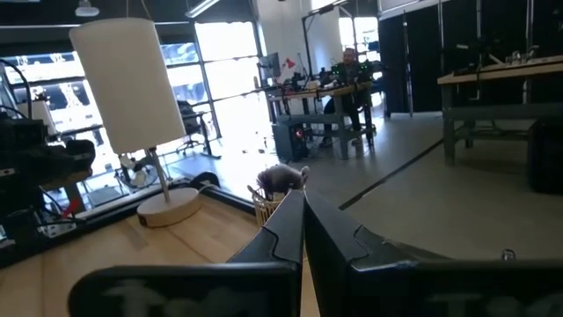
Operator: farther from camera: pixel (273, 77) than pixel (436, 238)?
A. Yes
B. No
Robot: A
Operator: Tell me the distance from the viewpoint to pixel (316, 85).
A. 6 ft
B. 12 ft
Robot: B
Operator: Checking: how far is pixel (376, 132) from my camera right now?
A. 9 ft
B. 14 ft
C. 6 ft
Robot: B
